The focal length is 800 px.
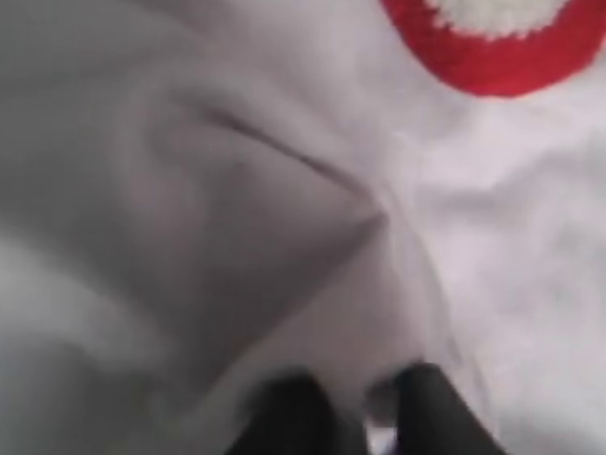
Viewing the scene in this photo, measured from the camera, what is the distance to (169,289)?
139 millimetres

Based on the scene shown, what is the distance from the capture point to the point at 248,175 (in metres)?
0.139

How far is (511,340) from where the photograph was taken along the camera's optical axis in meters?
0.153

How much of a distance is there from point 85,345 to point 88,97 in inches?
1.62

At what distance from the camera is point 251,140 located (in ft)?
0.454

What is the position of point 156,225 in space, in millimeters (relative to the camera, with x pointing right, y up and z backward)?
(-25, 0, -137)

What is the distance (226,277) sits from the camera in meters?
0.141

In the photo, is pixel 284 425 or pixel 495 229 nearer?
pixel 284 425

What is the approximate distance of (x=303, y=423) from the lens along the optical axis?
0.318 feet

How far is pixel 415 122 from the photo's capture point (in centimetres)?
14.0

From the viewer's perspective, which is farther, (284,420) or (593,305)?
(593,305)

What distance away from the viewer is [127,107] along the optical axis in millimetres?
134

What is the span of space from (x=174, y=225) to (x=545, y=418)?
0.272 ft

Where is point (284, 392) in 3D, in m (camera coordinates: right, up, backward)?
(-0.002, -0.022, -0.106)

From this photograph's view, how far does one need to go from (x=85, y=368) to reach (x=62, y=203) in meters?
0.028

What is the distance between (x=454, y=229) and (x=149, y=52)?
2.44 inches

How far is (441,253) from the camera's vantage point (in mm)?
147

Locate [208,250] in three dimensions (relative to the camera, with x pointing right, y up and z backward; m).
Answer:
(-0.016, -0.004, -0.140)

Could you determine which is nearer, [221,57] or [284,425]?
[284,425]

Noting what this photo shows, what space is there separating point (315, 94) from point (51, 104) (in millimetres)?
43
